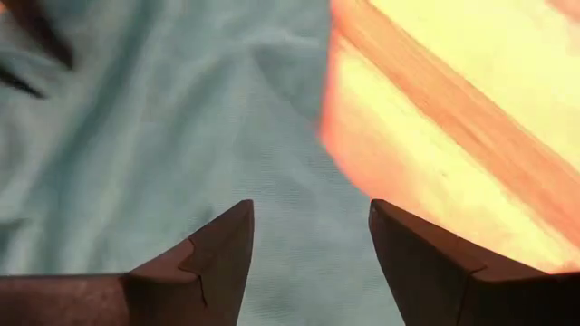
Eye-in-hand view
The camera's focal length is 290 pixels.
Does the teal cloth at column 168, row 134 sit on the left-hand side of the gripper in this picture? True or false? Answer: True
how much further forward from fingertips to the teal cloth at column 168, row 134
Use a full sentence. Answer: Along the gripper's pointing direction, the teal cloth at column 168, row 134 lies ahead of the fingertips by 4in.
